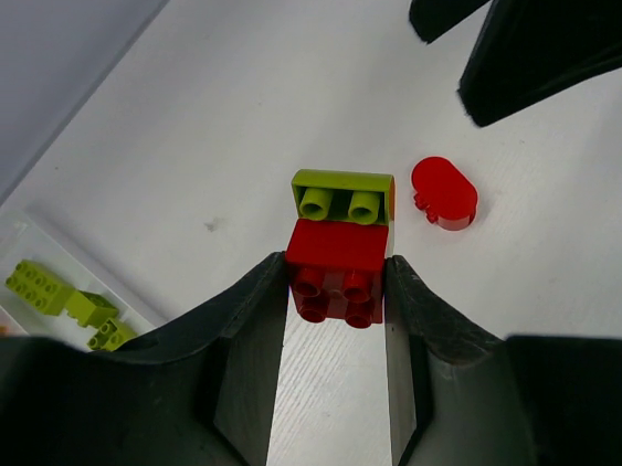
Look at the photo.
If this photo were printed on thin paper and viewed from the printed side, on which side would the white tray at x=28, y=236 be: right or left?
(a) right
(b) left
b
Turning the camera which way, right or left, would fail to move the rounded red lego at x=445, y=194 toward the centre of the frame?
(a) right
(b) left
b
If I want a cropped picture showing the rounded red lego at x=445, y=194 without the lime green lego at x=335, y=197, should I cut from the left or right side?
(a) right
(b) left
b
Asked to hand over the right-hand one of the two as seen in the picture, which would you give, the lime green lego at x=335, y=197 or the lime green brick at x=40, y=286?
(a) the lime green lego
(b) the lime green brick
a
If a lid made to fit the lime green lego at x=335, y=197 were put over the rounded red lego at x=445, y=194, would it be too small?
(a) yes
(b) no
a
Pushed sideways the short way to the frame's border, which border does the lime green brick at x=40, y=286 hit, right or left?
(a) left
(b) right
a
